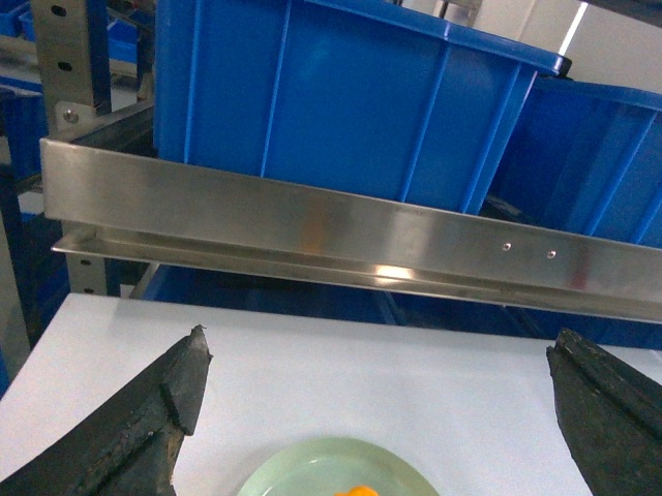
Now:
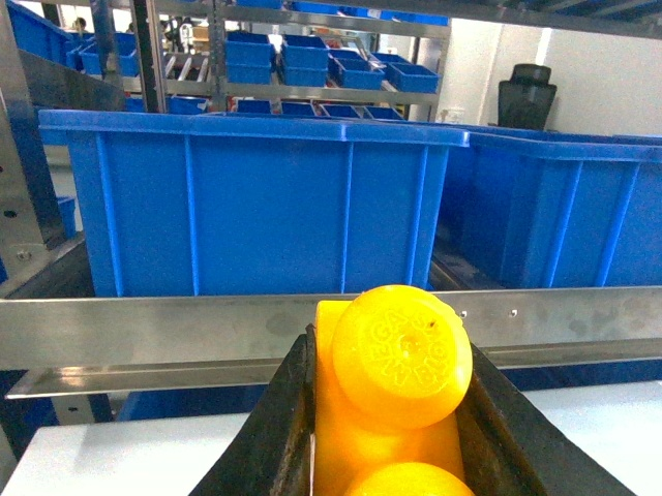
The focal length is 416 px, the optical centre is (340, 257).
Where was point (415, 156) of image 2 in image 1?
[503, 75]
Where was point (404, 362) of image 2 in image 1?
moved
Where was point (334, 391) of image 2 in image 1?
moved
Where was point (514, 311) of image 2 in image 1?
[553, 252]
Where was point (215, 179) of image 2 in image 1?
[307, 56]
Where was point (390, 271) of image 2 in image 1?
[448, 194]
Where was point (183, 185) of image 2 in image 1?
[274, 56]
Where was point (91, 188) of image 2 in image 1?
[179, 40]
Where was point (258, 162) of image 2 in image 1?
[353, 46]
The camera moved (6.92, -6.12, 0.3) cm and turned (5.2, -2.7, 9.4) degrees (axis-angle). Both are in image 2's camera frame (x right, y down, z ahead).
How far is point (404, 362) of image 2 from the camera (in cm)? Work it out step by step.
In image 1: it moved, so can't triangulate
Depth ~ 7.1 cm
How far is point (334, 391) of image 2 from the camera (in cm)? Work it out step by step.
In image 1: it moved, so can't triangulate
Depth ~ 7.4 cm
